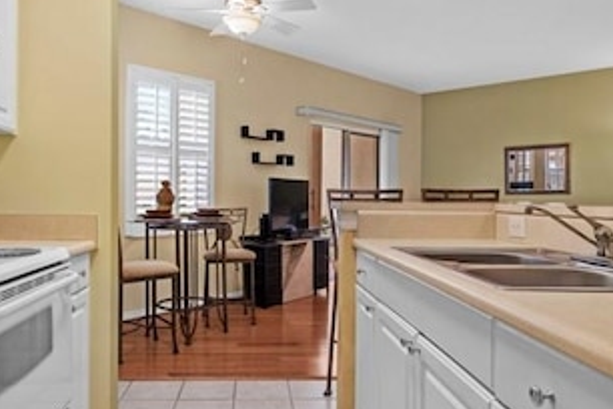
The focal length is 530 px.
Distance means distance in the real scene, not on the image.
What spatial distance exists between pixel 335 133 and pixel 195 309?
4.10 m

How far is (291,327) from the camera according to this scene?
4484 mm

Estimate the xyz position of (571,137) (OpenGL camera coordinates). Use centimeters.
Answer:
(362, 93, -771)

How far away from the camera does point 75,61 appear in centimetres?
230

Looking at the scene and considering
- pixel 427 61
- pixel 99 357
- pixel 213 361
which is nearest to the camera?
pixel 99 357

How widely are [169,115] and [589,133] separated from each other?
18.9 feet

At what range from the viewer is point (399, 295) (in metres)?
1.67

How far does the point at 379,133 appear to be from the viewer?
27.7 feet

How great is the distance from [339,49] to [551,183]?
383cm

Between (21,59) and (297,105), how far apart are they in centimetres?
447

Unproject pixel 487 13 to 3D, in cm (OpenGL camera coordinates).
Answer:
(167, 180, -515)

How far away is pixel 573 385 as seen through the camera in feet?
2.57

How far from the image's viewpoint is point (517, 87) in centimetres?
809

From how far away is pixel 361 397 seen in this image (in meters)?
2.20

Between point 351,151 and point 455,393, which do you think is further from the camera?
point 351,151

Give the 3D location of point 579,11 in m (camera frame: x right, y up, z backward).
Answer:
(2.47, 1.77, -5.11)

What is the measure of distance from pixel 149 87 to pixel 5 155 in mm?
2594

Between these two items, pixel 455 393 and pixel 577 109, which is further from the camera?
pixel 577 109

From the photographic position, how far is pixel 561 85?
25.4ft

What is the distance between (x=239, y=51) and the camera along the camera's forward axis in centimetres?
572

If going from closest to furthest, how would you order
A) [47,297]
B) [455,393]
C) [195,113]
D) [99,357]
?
[455,393]
[47,297]
[99,357]
[195,113]

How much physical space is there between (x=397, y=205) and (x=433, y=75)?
5.59 meters
